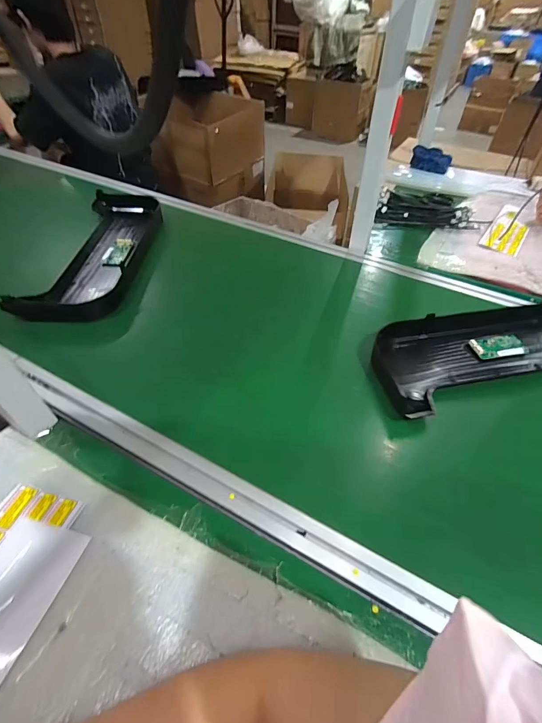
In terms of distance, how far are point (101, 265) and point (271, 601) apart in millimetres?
740

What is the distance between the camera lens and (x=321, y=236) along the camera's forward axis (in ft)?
4.795

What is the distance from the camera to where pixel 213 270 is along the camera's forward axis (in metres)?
0.805

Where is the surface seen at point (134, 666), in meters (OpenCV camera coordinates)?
(-0.124, 0.280, 0.306)

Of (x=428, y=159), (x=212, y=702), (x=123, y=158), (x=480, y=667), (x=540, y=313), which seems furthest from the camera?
(x=123, y=158)

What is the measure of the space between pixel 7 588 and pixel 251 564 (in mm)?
241

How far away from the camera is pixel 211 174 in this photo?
1.880 meters

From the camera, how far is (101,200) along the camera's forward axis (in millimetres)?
1002

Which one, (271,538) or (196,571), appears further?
(271,538)

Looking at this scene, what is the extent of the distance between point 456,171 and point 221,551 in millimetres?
1570

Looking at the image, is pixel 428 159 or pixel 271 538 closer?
pixel 271 538

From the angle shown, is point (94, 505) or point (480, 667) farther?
point (94, 505)

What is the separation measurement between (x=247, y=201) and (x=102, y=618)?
170.2cm

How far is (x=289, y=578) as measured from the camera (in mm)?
364

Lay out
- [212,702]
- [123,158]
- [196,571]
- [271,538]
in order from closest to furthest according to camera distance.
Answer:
1. [212,702]
2. [196,571]
3. [271,538]
4. [123,158]

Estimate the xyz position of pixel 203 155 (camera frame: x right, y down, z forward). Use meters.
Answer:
(-0.339, -1.043, 1.859)

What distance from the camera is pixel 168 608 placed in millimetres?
336

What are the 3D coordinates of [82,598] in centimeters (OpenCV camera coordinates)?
(-18.8, 24.0, 34.4)

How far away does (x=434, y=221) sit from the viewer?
3.226ft

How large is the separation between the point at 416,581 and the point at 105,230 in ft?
3.124

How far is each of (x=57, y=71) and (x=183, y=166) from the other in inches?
25.02

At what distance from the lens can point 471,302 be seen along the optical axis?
739 millimetres

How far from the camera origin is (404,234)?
0.953 meters
